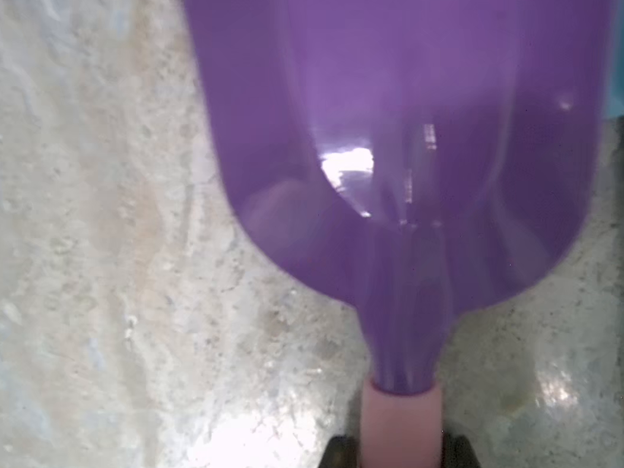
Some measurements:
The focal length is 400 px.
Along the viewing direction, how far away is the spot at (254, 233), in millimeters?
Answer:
95 mm
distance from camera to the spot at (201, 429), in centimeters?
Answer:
10.6 cm
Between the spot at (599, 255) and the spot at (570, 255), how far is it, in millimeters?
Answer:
6 mm
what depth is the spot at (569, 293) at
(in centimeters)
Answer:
7.8 cm
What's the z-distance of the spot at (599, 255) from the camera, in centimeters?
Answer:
7.5 cm
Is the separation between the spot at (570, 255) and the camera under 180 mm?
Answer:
yep
